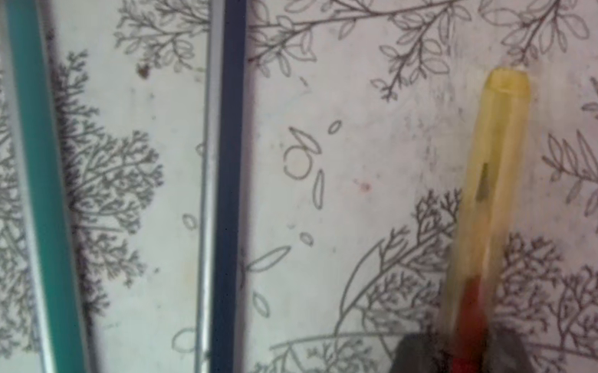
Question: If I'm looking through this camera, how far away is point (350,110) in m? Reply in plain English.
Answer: Maybe 0.102 m.

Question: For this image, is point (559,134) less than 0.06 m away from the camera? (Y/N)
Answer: N

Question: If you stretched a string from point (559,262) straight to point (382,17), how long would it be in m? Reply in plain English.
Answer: It comes to 0.056 m.

